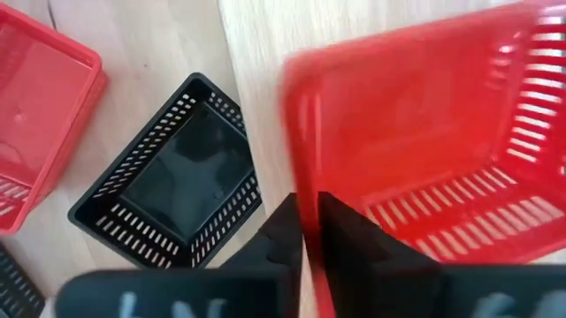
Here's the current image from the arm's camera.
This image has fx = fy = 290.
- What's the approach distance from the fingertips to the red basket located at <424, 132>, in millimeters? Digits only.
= 71
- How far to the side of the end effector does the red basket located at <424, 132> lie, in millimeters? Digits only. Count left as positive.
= -75
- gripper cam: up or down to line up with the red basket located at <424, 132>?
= up
